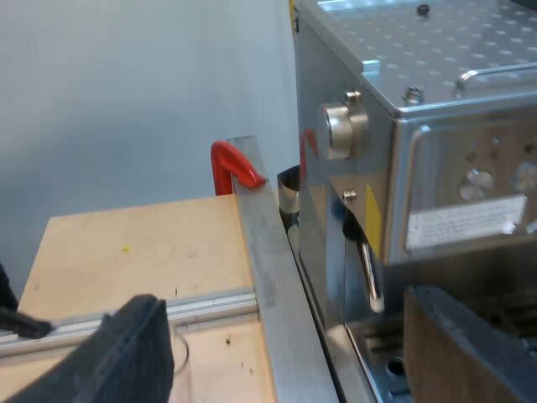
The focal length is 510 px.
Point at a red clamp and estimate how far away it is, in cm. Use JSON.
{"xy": [228, 161], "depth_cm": 73.4}
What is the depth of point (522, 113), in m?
0.261
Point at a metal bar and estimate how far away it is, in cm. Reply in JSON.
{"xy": [300, 374], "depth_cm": 44.8}
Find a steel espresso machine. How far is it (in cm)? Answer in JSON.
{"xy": [418, 92], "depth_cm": 25.6}
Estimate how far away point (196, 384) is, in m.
0.505
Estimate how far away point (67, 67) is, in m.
1.082
